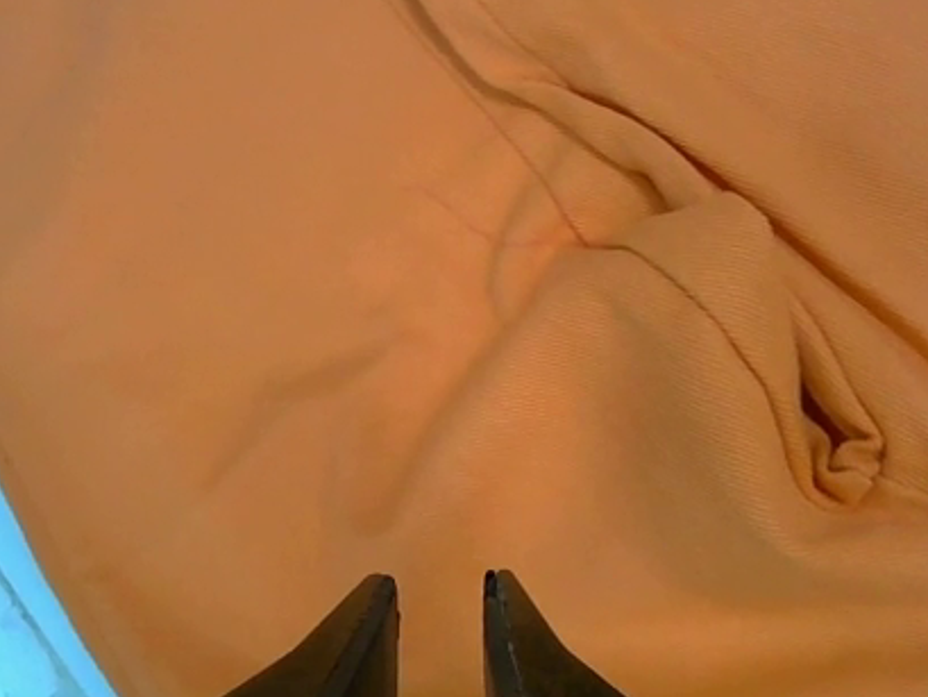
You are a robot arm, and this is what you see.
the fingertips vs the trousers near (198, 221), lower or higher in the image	lower
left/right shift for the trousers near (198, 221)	9.3 cm to the left
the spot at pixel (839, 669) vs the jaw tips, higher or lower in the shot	lower
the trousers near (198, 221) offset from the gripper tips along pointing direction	19.7 cm
